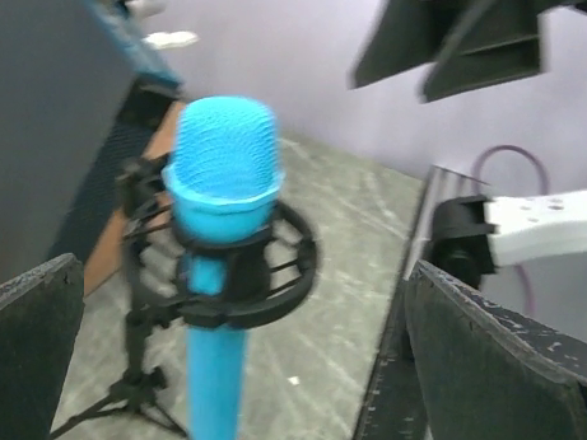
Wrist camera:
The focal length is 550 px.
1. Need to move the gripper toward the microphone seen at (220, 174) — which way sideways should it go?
left
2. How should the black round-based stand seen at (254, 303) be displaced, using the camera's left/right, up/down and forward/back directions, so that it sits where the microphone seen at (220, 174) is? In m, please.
left 0.013m; up 0.055m; back 0.015m
